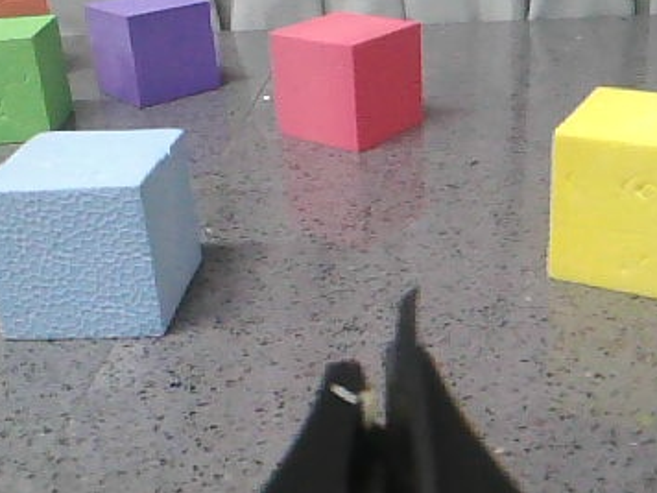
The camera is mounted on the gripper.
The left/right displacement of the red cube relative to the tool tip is 0.6 inches to the left.
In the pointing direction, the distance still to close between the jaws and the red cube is 14.4 inches.
